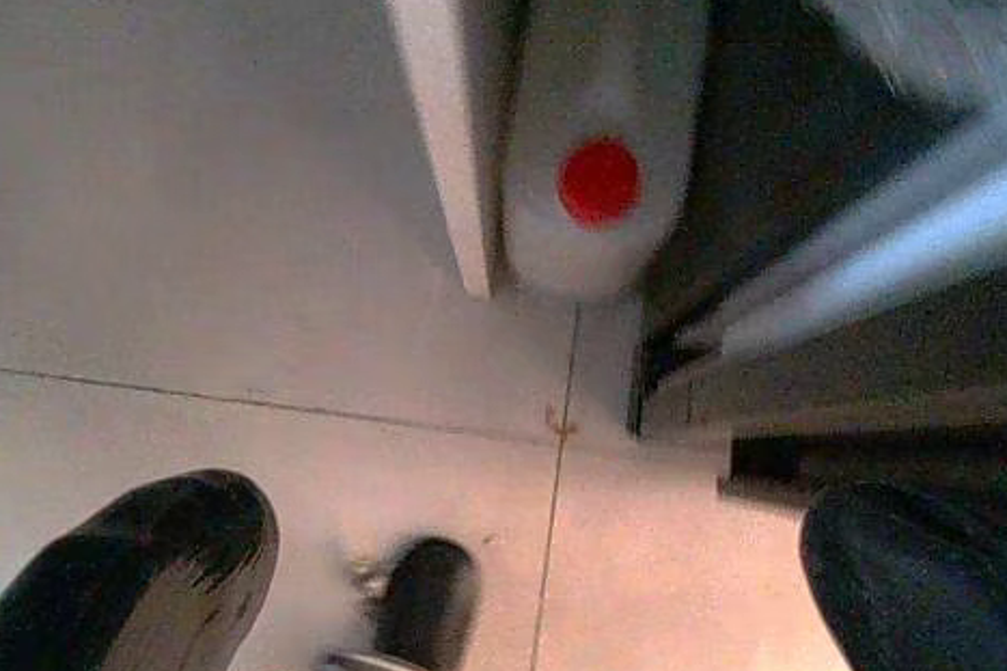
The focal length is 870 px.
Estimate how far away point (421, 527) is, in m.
0.67
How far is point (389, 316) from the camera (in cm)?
67.1
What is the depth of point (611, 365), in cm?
65.5
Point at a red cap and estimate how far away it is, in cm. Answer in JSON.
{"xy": [598, 175], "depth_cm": 46.5}
